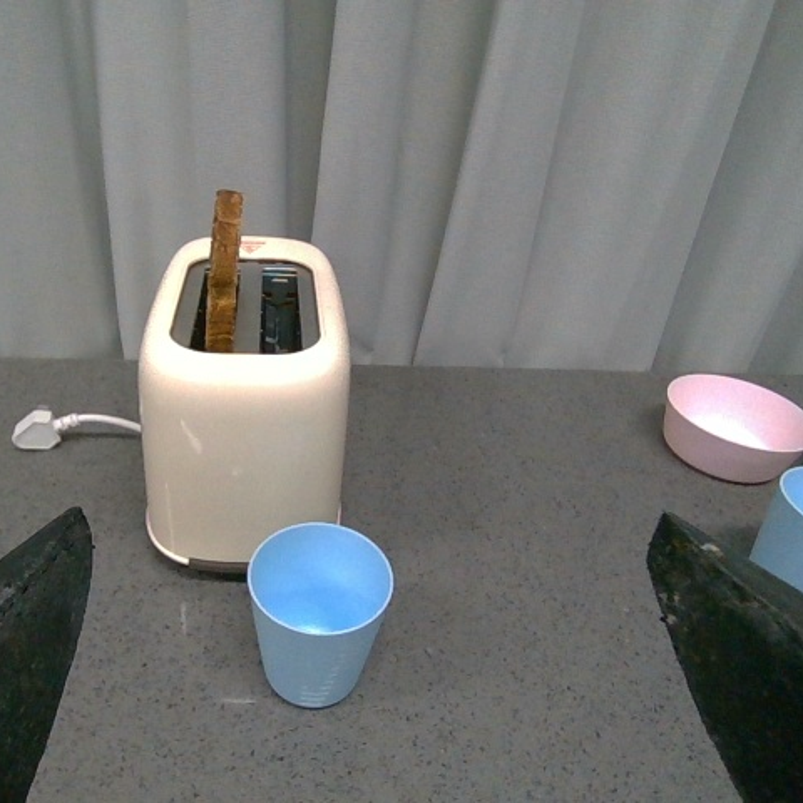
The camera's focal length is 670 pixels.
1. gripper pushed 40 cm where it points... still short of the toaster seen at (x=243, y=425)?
no
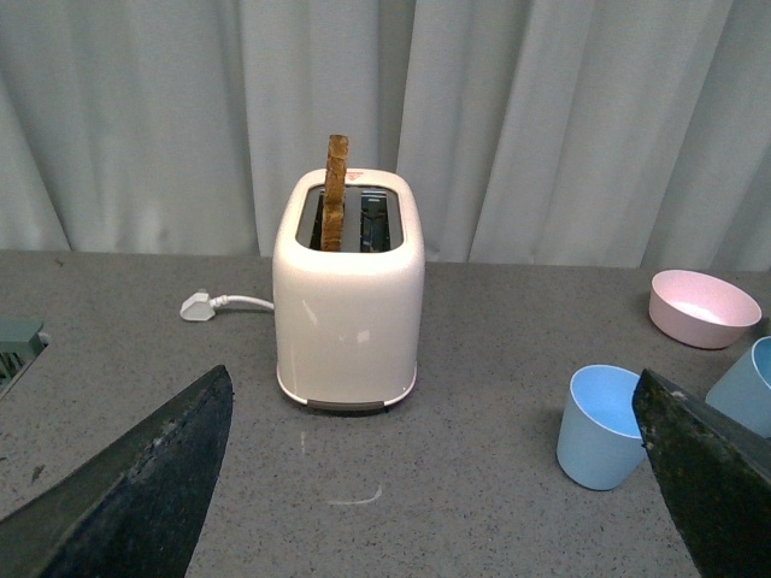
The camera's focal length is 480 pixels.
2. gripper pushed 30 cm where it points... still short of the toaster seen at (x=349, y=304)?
no
